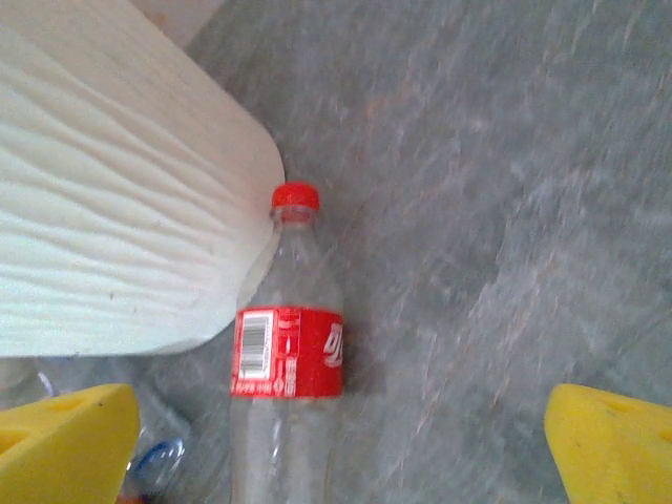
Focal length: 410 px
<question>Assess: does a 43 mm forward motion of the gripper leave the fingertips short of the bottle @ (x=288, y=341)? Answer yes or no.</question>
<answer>Yes.</answer>
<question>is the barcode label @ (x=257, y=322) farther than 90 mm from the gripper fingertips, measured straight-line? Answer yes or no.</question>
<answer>Yes.</answer>
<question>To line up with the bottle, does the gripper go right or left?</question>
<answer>left</answer>
